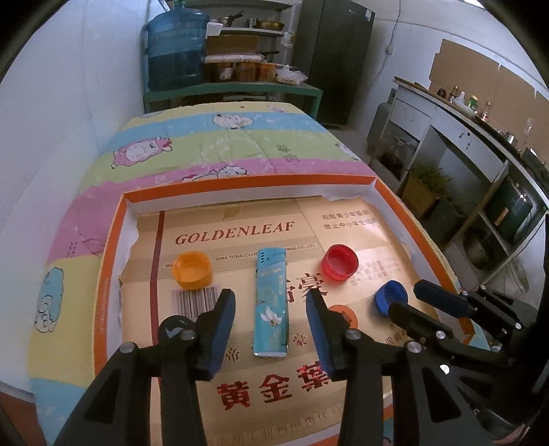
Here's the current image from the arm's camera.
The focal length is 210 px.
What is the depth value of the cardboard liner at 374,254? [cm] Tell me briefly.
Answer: 20 centimeters.
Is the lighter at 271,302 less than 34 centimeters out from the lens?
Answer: Yes
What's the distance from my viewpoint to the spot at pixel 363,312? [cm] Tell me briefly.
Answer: Looks like 16 centimeters.
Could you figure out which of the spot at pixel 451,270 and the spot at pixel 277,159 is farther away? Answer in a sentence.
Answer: The spot at pixel 277,159 is the more distant one.
